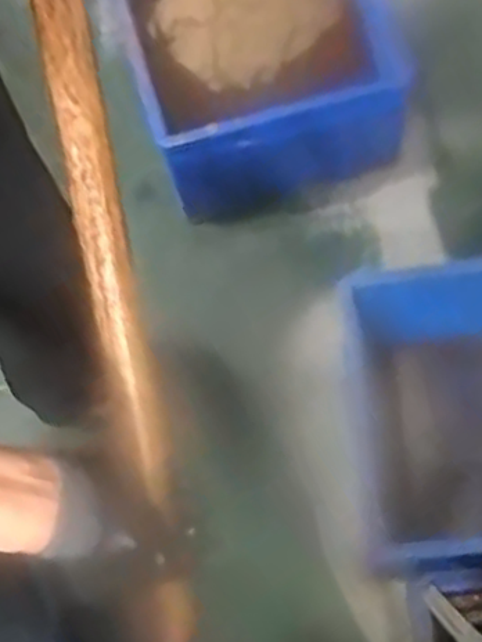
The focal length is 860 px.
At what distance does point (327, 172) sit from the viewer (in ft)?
4.343

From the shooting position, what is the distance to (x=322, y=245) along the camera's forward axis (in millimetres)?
1305

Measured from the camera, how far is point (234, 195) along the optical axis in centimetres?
129.9

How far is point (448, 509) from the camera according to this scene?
1106 mm

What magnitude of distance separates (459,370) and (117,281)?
0.756m

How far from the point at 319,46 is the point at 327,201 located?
0.682 feet

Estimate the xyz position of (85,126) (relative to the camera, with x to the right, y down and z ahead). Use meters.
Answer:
(-0.092, -0.113, 0.548)

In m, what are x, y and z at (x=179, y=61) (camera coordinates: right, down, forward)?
(-0.084, -0.361, 1.314)

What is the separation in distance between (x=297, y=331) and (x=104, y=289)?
2.348 ft

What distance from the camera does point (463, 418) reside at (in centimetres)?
117.3

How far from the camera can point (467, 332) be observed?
4.046ft

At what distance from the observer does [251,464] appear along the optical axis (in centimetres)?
118.0

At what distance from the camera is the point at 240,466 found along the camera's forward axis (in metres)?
1.178

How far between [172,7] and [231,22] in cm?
9.7

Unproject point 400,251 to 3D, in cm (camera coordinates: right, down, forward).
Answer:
(23.7, -10.0, 128.9)

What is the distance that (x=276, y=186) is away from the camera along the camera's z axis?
1.316 m

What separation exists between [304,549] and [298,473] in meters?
0.117

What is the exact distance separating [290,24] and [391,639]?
862mm
